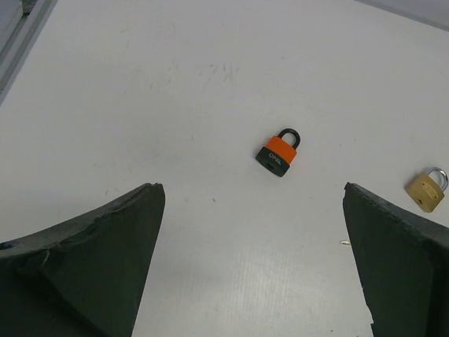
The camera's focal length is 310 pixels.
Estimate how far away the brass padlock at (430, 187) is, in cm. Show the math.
Physical span: about 4.7 cm
Endpoints: (418, 175), (441, 198)
Span in the image = sqrt((441 - 418)^2 + (198 - 175)^2) = 33 px
Distance from the camera = focal length * physical span / span in the image = 310 * 4.7 / 33 = 44.2 cm
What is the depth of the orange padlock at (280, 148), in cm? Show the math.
Physical span: about 4.1 cm
Endpoints: (270, 140), (293, 159)
Span in the image = sqrt((293 - 270)^2 + (159 - 140)^2) = 30 px
Distance from the camera = focal length * physical span / span in the image = 310 * 4.1 / 30 = 42.4 cm
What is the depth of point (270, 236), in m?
0.402
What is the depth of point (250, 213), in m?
0.407
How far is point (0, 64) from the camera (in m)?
0.414
